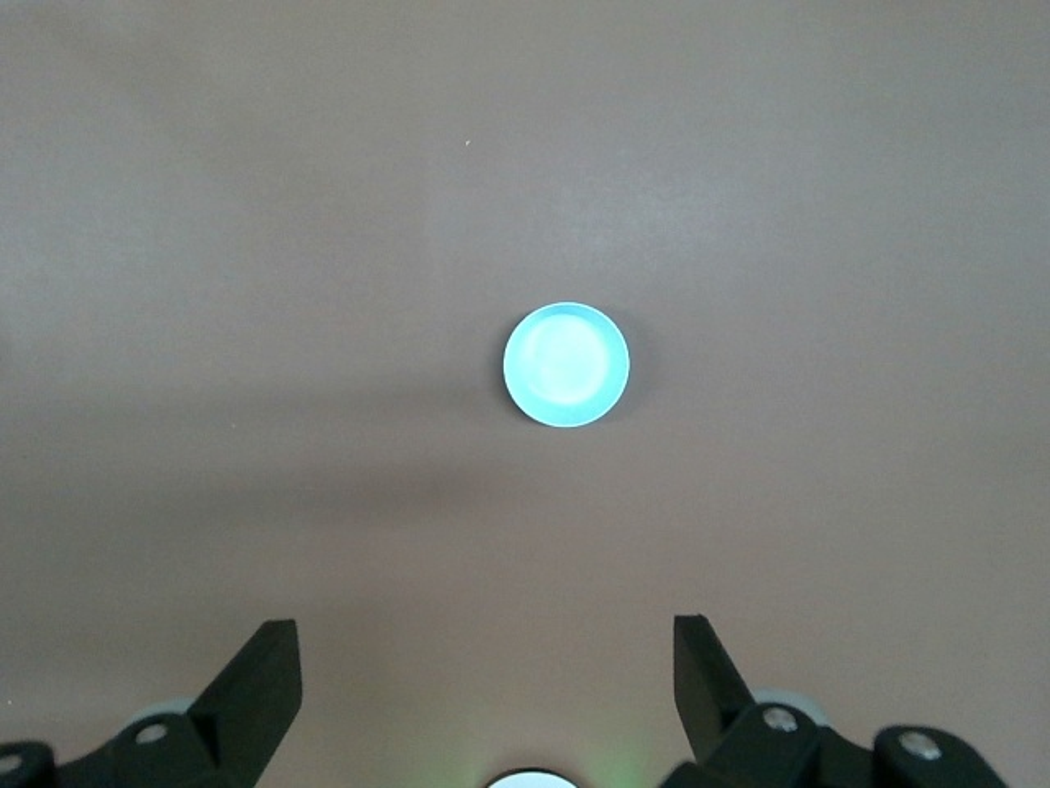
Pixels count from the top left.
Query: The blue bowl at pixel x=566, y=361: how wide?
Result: About 0.122 metres, judging by the image.
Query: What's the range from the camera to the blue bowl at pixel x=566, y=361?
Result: It's roughly 0.636 metres from the lens.
